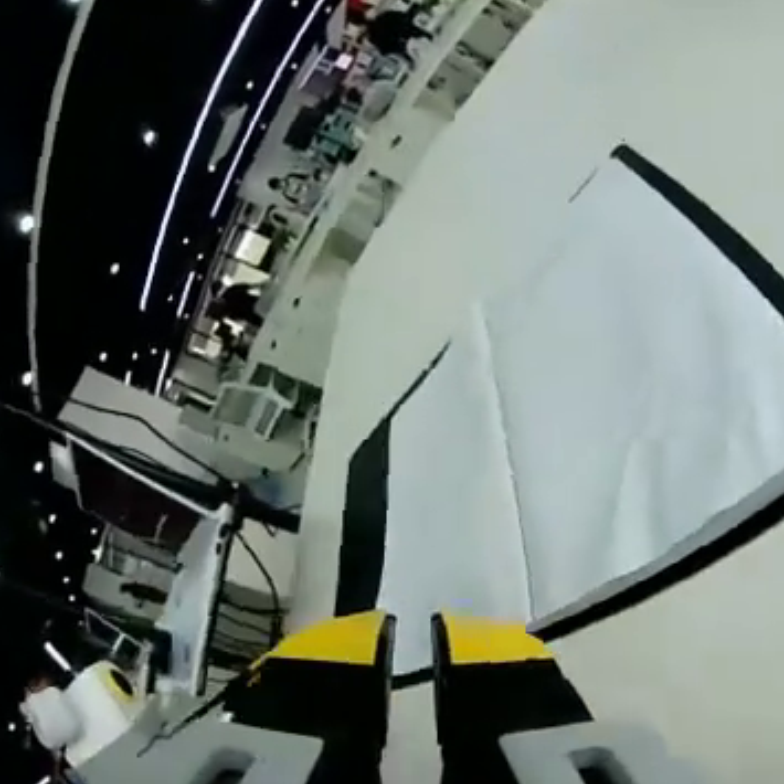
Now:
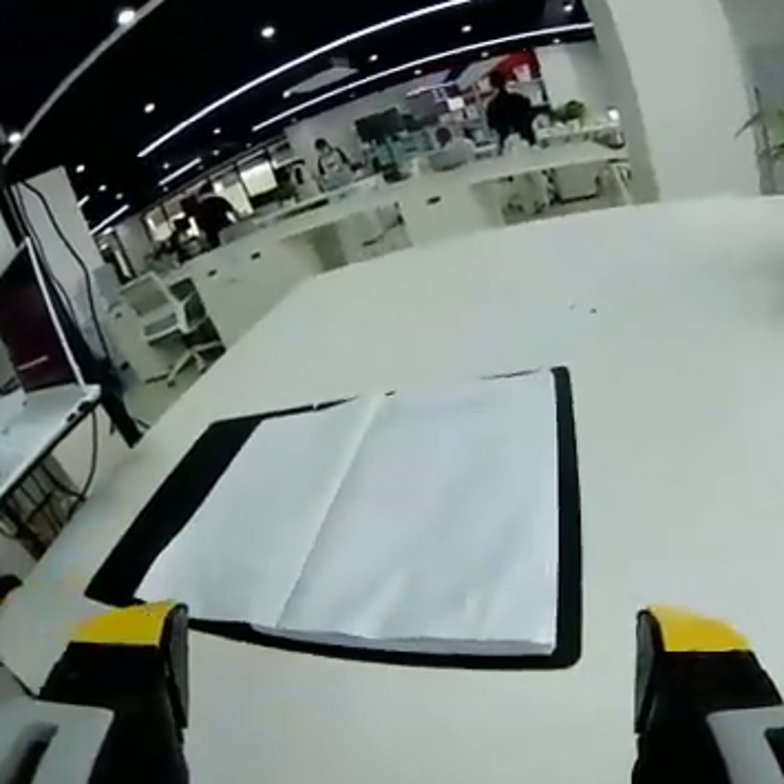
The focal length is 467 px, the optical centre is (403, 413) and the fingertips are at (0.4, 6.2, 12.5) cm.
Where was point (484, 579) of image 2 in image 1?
[730, 406]
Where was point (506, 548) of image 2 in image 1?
[724, 353]
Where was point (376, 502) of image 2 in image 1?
[551, 410]
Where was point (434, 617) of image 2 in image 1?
[707, 489]
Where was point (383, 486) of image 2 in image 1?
[544, 387]
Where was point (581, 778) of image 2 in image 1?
out of view
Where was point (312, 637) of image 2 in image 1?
[585, 603]
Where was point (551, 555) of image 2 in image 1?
[778, 326]
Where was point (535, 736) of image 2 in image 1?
out of view
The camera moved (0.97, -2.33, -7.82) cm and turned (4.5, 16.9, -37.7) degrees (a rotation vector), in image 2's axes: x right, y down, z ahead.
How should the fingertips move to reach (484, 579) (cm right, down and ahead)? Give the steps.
In image 1: (730, 406)
Lens distortion: too large to triangulate
Depth by eye ≈ 27.4 cm
Right of the camera ≈ 5.1 cm
Down from the camera ≈ 10.3 cm
Offset = (right, down, depth) - fingertips = (5.1, 10.3, 27.4) - (0.4, 6.2, 12.5) = (4.7, 4.1, 14.9) cm
Is that point where the fingertips would close? no
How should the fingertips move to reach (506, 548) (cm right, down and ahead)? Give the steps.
In image 1: (724, 353)
Lens distortion: too large to triangulate
Depth by eye ≈ 28.8 cm
Right of the camera ≈ 6.7 cm
Down from the camera ≈ 8.7 cm
Offset = (right, down, depth) - fingertips = (6.7, 8.7, 28.8) - (0.4, 6.2, 12.5) = (6.3, 2.5, 16.3) cm
Is that point where the fingertips would close? no
